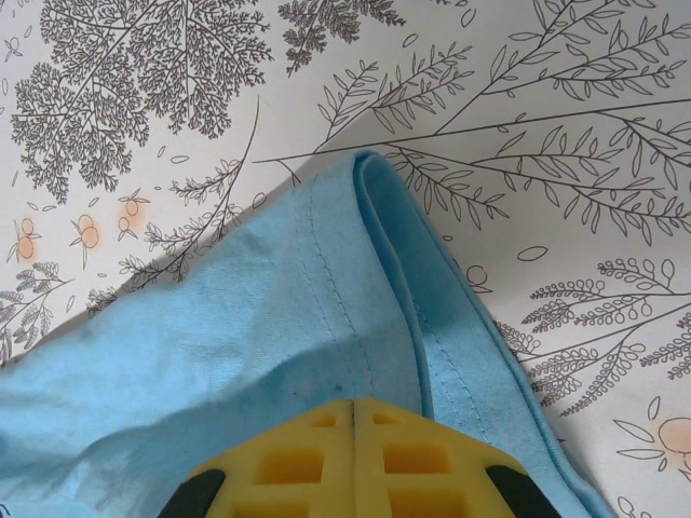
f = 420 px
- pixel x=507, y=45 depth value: 4.5 in
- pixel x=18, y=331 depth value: 8.6 in
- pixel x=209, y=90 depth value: 6.0 in
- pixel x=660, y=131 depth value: 4.1 in
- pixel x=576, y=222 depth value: 4.5 in
